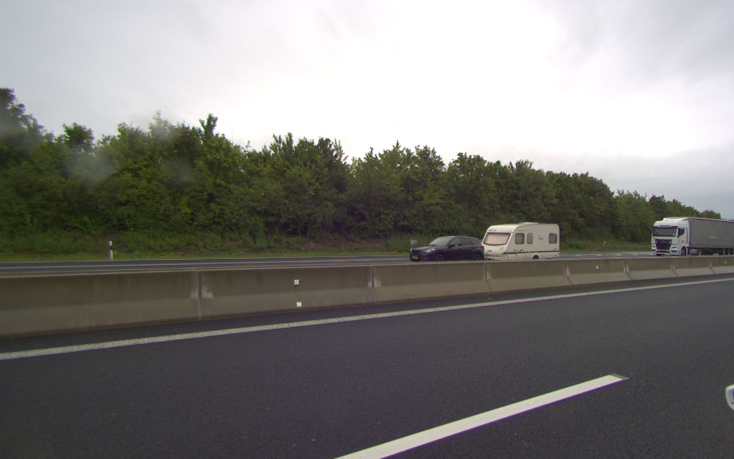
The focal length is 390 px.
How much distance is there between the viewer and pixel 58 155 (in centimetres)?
2811

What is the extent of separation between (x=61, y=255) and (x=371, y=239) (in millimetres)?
24268

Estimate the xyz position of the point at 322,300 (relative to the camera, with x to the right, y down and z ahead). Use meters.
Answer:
(-0.87, 1.36, 7.72)

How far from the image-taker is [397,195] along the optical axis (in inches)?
1589

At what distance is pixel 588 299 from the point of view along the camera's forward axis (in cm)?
907

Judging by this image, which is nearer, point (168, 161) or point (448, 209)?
point (168, 161)

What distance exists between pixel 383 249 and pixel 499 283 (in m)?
26.0

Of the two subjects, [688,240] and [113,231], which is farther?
[688,240]

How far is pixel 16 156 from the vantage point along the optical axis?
27507mm

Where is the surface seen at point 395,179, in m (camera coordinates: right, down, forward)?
(2.94, -4.94, 40.01)

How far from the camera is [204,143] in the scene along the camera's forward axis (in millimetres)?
33150

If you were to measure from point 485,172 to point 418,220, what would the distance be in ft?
48.9

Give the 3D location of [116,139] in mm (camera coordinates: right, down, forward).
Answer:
(-18610, -6431, 29020)

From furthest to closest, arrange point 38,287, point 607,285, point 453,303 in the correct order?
point 607,285 → point 453,303 → point 38,287

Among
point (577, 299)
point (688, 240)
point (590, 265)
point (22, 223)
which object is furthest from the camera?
point (688, 240)

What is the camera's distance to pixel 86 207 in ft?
85.8

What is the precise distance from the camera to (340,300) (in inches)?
312

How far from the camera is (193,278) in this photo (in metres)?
6.68

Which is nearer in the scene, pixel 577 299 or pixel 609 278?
pixel 577 299

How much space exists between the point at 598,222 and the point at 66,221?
74674 millimetres

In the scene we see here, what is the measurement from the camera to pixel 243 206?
31585 mm

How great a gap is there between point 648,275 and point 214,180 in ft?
97.9

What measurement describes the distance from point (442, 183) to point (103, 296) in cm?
4387
